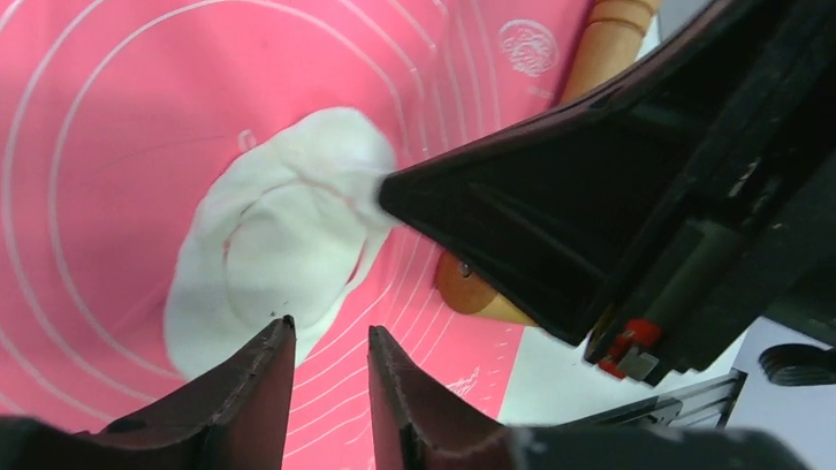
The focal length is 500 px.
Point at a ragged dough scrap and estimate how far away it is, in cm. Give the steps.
Position in the image: (293, 225)
Edge pixels: (186, 377), (367, 120)
Size in pixels = sqrt((367 - 186)^2 + (377 - 120)^2) = 314 px
Real size ≈ 12.4 cm
Depth = focal length * real size / size in pixels = 500 * 12.4 / 314 = 19.7 cm
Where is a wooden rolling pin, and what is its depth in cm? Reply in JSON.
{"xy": [594, 66], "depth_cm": 24.7}
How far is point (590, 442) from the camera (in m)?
0.03
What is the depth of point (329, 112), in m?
0.19
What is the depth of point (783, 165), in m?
0.10
